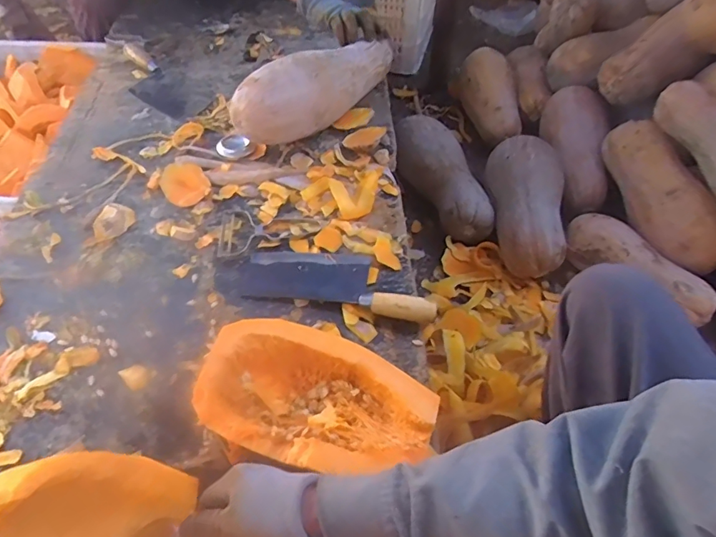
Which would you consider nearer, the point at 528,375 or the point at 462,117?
the point at 528,375

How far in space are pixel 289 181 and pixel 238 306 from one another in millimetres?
232

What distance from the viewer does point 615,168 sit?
109.7 cm

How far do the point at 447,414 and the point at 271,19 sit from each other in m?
0.949

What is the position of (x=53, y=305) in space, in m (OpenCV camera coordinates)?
(-0.403, 0.048, 0.646)

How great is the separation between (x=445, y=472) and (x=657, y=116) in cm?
96.9

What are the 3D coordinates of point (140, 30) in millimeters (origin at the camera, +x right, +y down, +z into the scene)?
(-495, -539, 1107)

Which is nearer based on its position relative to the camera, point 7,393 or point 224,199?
point 7,393

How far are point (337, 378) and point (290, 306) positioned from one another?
147mm

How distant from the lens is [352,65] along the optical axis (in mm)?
824

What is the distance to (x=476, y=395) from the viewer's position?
0.741 meters

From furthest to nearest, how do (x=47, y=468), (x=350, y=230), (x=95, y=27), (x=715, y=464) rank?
(x=95, y=27)
(x=350, y=230)
(x=47, y=468)
(x=715, y=464)

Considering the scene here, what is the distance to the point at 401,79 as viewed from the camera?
1.561 m

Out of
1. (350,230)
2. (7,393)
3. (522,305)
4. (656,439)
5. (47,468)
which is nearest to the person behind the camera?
(656,439)

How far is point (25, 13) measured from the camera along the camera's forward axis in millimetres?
1383

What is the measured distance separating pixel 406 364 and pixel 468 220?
0.535 m

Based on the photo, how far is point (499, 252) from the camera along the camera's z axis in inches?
40.69

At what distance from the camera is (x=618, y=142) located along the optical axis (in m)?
1.068

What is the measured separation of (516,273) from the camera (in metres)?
1.024

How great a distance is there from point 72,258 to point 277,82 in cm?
39.5

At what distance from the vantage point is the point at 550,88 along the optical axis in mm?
1295

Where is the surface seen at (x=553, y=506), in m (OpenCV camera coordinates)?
(0.131, 0.159, 0.326)

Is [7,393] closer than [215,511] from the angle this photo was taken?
No
